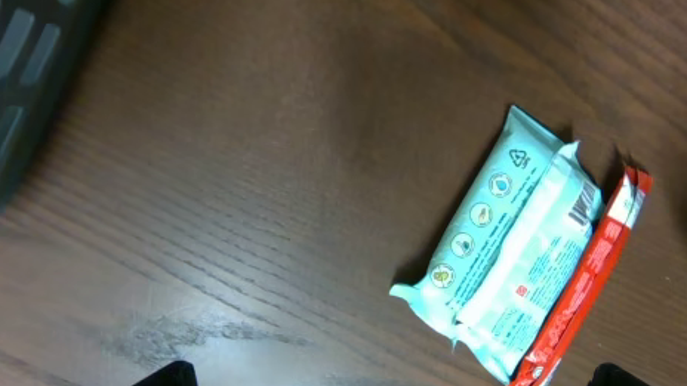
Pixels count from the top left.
Input: I want to know how far pixel column 390, row 37 is from the camera. Report lengths in cm.
Output: roughly 26.3 centimetres
Input: I want to know how far pixel column 102, row 348 is from the camera. Report lengths in cm.
Output: roughly 26.6 centimetres
Input: I want to know how far pixel column 21, row 11 is from the camera. Report lengths in cm.
Output: roughly 18.1 centimetres
Input: I want to know how far pixel column 114, row 332 is from the camera. Report lengths in cm.
Output: roughly 26.6 centimetres
Input: I want to know how far pixel column 680, row 287 is from the camera. Report lengths in cm.
Output: roughly 27.4 centimetres
